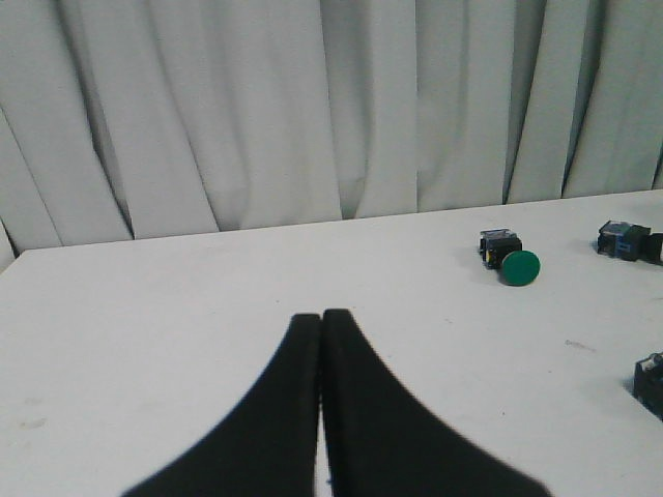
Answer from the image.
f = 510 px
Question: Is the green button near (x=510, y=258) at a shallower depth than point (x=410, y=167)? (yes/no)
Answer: Yes.

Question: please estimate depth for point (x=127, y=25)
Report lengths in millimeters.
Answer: Roughly 557 millimeters.

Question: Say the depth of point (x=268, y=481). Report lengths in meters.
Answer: Roughly 0.06 meters.

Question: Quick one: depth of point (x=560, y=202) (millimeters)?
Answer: Roughly 720 millimeters.

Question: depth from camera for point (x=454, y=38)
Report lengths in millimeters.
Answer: Roughly 587 millimeters.

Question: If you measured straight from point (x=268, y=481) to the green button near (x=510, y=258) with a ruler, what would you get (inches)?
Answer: Roughly 19 inches.

